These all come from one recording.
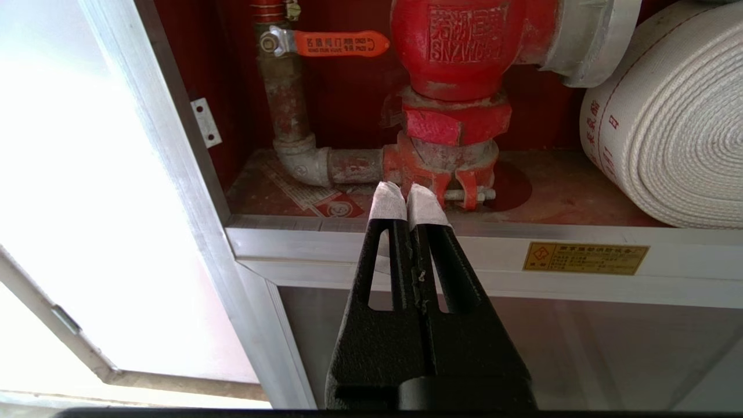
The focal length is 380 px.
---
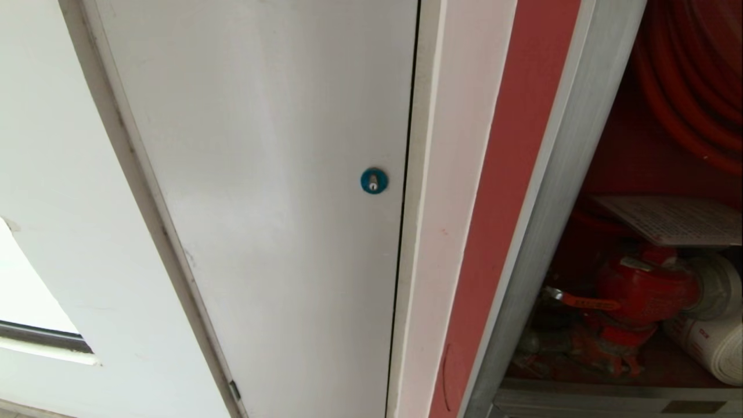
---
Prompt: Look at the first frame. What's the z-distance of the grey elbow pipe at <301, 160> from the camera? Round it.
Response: 37cm

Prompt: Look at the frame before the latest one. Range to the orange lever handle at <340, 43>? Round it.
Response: 27cm

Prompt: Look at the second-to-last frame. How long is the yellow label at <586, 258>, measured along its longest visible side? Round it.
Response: 9cm

